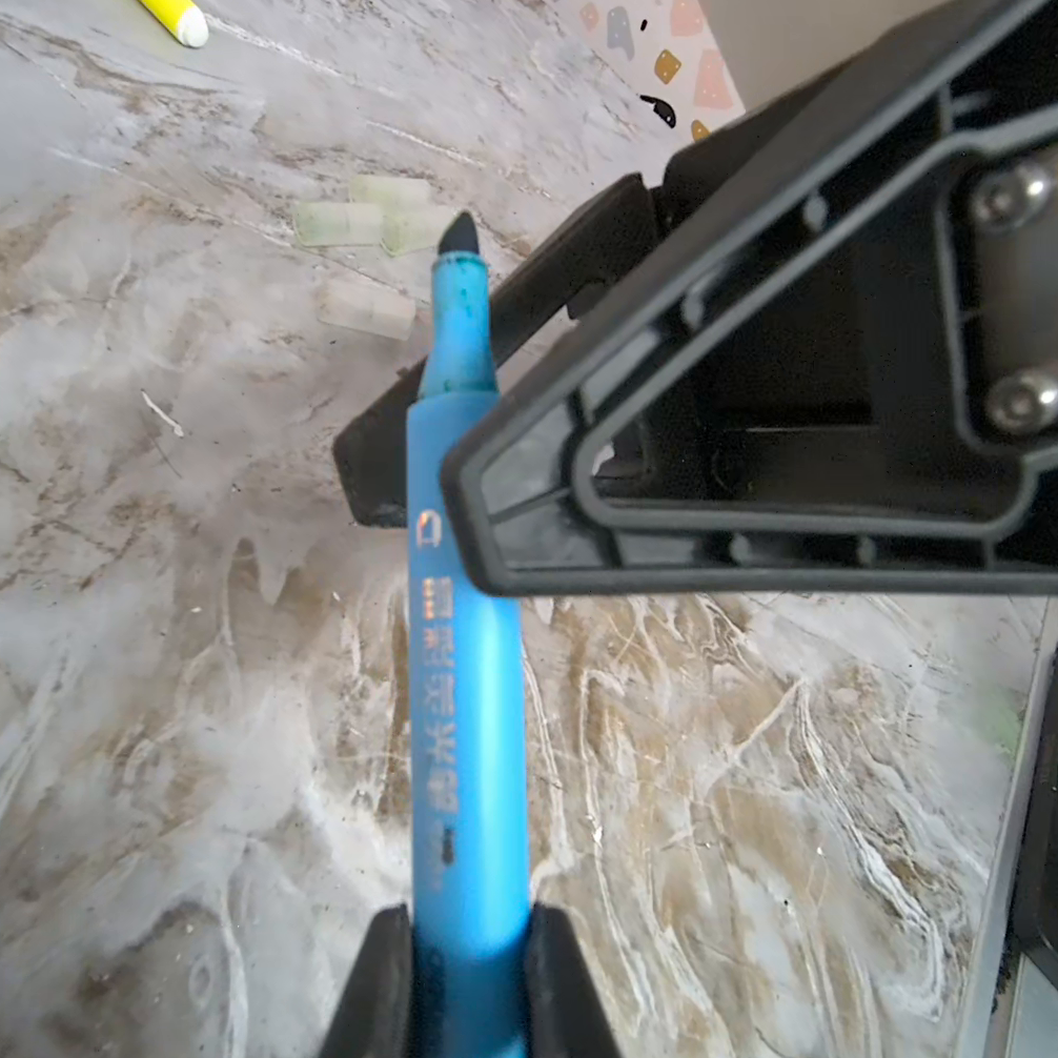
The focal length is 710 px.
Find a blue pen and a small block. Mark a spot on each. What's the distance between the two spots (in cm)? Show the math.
Blue pen: at (468, 738), depth ≈ 8.8 cm
Small block: at (328, 221), depth ≈ 29.1 cm
Gap in the image plane ≈ 16.0 cm
Depth gap = 29.1 − 8.8 = 20.3 cm
Total distance = √(gap in the image plane² + depth gap²) = √(16.0² + 20.3²) = 25.8 cm
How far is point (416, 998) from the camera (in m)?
0.082
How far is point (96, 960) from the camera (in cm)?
14.9
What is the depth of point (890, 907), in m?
0.251
